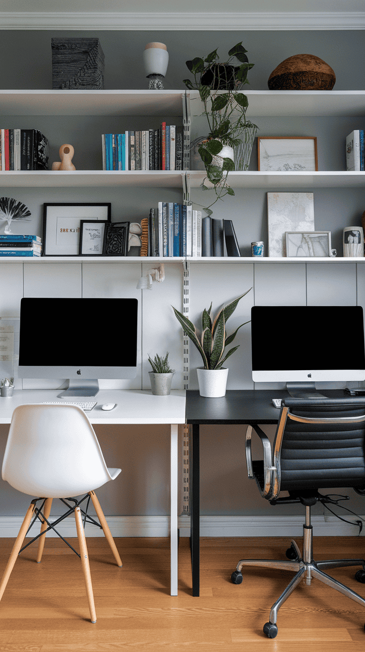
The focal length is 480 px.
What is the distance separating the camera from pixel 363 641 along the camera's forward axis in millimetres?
1819

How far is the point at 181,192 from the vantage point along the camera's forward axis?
261 cm

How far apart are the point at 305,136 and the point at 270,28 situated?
2.06 feet

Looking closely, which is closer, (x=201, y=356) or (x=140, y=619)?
(x=140, y=619)

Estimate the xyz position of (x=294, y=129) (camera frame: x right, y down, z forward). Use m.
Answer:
(0.62, -1.08, 2.60)

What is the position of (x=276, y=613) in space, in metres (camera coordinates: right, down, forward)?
(0.36, 1.09, 1.84)

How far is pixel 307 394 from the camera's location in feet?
7.86

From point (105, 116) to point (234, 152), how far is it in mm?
745

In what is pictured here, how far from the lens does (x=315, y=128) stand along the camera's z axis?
8.52 feet

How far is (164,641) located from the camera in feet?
5.90

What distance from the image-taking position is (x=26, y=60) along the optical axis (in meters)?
2.58

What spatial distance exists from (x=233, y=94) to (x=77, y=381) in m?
1.64

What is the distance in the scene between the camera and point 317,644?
5.92ft

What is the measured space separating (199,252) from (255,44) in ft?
4.02

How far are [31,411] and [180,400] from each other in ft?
2.55

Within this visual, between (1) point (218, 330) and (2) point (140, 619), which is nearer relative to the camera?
(2) point (140, 619)

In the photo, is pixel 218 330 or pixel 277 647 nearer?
pixel 277 647

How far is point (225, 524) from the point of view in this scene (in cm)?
262

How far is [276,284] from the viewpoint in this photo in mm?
2630

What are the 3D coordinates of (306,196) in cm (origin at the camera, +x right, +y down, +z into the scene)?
(68, -70, 258)

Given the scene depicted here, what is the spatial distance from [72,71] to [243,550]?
2590 millimetres
